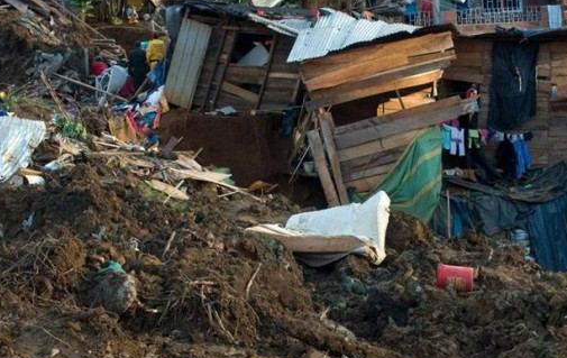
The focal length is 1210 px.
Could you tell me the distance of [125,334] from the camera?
7.60 m

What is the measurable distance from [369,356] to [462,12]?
19.2 metres

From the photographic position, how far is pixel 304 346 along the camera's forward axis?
7654 millimetres

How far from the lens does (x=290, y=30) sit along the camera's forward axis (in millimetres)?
16803

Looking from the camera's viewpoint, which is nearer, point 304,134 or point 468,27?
point 304,134

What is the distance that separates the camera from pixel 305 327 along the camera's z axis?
7901mm

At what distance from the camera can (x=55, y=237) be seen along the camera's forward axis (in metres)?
8.68

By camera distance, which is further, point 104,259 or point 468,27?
point 468,27

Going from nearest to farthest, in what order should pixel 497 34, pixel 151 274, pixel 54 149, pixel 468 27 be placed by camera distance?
pixel 151 274 → pixel 54 149 → pixel 497 34 → pixel 468 27

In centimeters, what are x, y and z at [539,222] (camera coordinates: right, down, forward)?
(368, 63, 1720)

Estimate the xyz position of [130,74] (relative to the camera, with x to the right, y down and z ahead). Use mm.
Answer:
(-2405, -1647, 19172)

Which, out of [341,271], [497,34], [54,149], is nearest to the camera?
[341,271]

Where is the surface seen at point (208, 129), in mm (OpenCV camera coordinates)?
(-1027, -676, 16585)

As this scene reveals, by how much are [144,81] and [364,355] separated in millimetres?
11969

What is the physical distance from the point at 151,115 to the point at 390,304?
338 inches

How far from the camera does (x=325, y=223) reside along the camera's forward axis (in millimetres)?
10774

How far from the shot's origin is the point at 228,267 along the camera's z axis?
859cm

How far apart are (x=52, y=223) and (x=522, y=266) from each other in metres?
4.47

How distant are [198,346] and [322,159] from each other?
27.4 feet

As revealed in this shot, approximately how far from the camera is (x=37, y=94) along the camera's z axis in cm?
1731

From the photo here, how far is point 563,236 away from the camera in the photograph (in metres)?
17.5

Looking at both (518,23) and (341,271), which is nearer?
(341,271)

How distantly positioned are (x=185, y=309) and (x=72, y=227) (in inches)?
69.8
